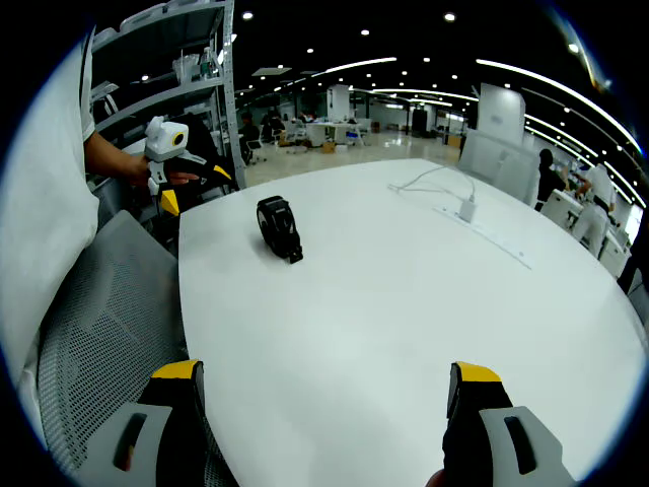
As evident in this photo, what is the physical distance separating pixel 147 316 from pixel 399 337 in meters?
0.328

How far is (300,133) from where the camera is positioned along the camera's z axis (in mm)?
4479

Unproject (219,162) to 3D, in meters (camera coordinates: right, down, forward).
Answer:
(-0.576, -0.510, 0.965)

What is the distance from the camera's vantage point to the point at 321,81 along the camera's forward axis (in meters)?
4.376

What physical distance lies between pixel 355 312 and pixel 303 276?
9.1 centimetres

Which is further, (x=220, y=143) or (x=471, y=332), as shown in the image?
(x=220, y=143)

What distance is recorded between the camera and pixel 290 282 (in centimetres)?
29.0

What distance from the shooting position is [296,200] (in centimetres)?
49.4

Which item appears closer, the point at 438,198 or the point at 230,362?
the point at 230,362

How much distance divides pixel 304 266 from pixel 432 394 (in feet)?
0.783

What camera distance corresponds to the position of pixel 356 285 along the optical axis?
28.3cm

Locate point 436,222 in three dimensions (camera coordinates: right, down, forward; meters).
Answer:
(0.233, -0.076, 0.413)

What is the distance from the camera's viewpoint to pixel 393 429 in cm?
14.2

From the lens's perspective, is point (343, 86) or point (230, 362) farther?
point (343, 86)

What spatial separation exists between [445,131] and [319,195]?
5.847 m

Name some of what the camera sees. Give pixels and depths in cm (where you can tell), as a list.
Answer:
- grey mesh chair [92,336]
- tape measure [279,226]: 32.0 cm

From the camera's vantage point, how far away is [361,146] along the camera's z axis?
161.10 inches

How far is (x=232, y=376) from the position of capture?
0.601ft
